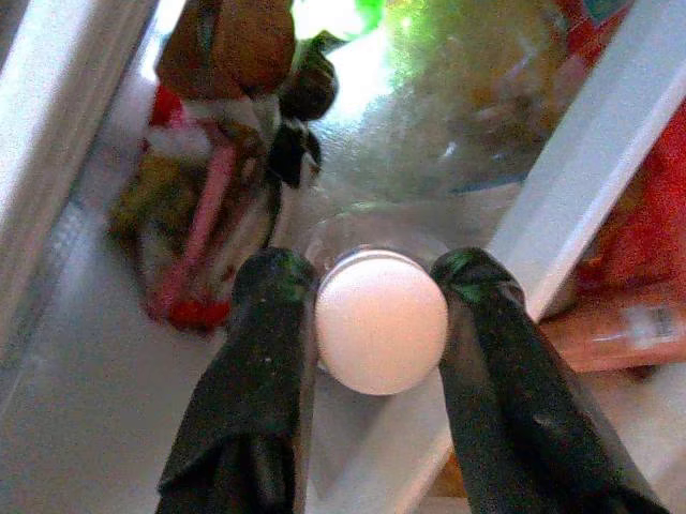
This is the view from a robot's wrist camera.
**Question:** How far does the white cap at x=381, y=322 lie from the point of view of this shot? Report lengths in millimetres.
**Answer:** Approx. 85 millimetres

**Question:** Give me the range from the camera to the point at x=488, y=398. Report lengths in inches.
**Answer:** Approx. 2.6 inches

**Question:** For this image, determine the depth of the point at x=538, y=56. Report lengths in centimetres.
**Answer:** Approx. 26.8 centimetres

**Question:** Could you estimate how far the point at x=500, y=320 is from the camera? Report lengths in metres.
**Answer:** Approx. 0.072 metres

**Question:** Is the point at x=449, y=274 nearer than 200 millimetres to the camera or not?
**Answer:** Yes

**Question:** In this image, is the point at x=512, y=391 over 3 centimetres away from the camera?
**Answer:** Yes

